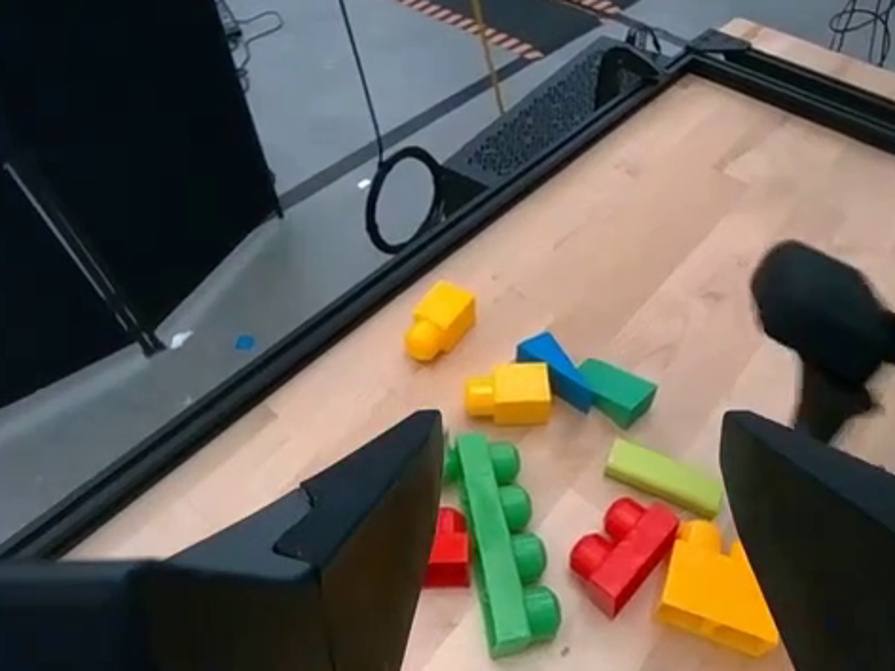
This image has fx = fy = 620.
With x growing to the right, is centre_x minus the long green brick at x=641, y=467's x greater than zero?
No.

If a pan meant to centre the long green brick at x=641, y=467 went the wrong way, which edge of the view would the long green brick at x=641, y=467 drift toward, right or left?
Right.

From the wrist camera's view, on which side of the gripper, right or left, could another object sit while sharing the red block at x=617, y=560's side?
Right.

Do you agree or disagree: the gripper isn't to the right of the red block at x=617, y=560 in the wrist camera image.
Agree.

